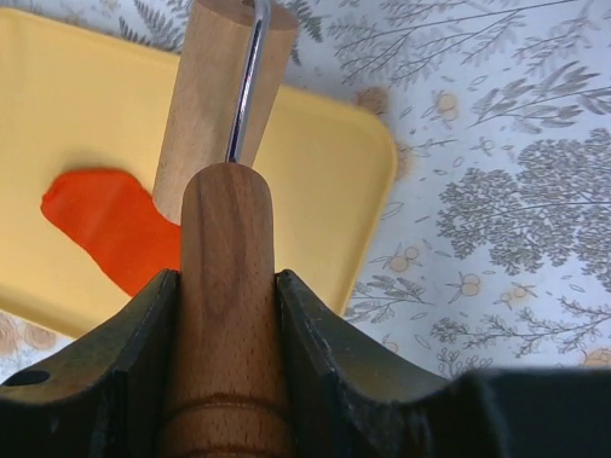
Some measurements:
### What's the depth to the point at column 168, row 411? Tell me briefly.
Somewhere near 4.2 inches.

### whether the point at column 251, row 338 is farther from the viewer than the point at column 586, row 330
No

### Check: the point at column 461, row 79 nearer than 30 inches to camera?
Yes

### what is distance between the point at column 461, row 79 and the point at column 168, row 411
Tell me briefly.
About 11.3 inches.

### Looking at this photo, what's the depth of the point at column 531, row 33? Tell me briefly.
Close to 12.7 inches.

